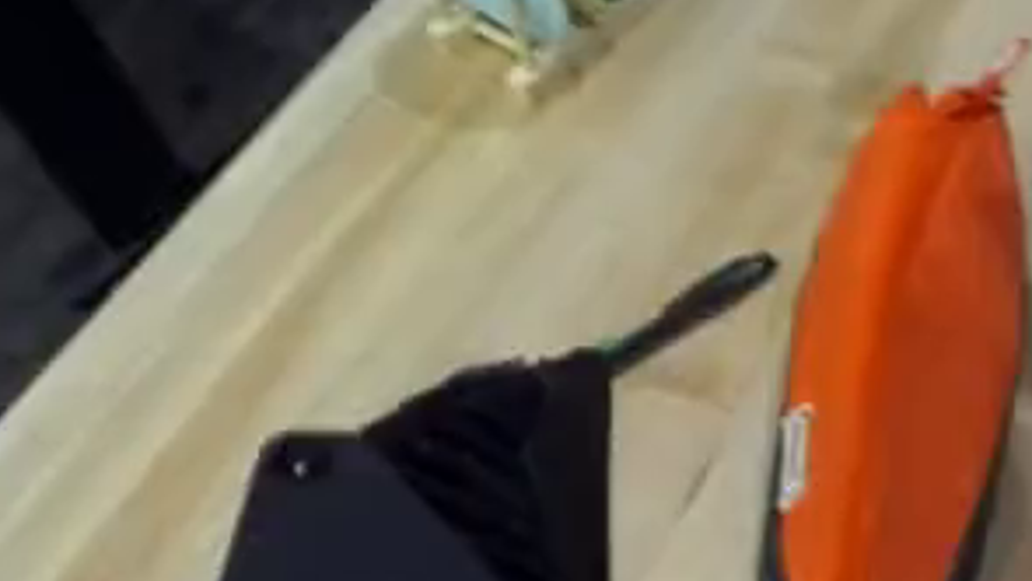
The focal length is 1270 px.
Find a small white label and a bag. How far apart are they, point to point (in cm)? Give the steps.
Small white label: at (799, 418), depth ~ 46.4 cm
Bag: at (914, 288), depth ~ 45.8 cm
Difference in the image plane ~ 6.2 cm
Depth difference = 46.4 - 45.8 = 0.6 cm
Straight-line distance = sqrt(difference in the image plane**2 + depth difference**2) = sqrt(6.2**2 + 0.6**2) = 6.2 cm
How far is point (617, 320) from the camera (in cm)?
57.8
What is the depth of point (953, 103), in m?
0.515
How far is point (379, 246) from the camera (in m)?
0.627
